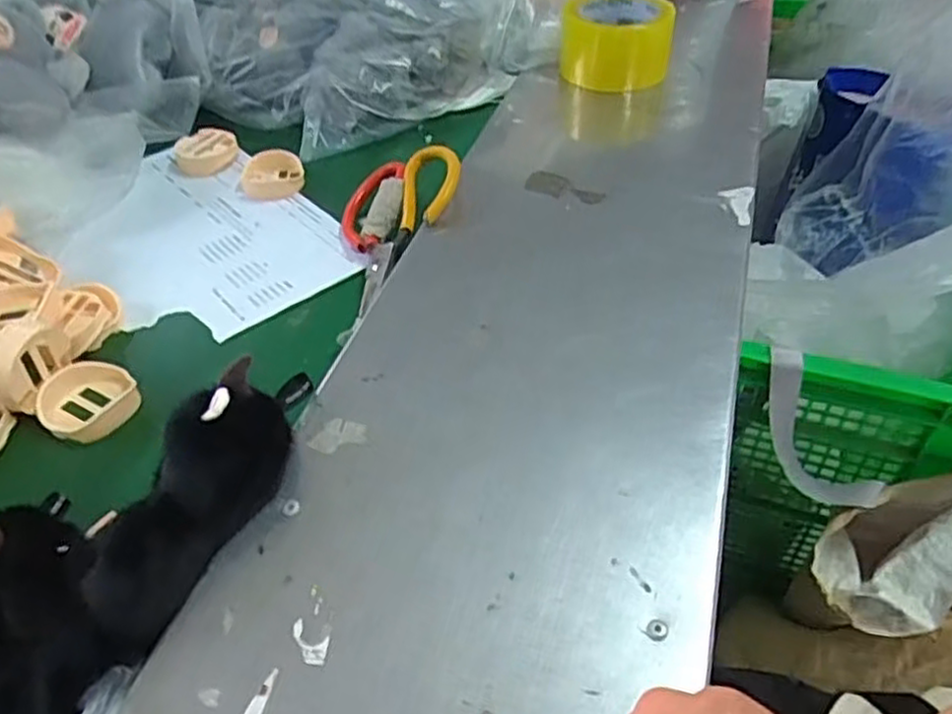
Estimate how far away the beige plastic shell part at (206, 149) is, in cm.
69.1
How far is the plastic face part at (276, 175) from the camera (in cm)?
66.0
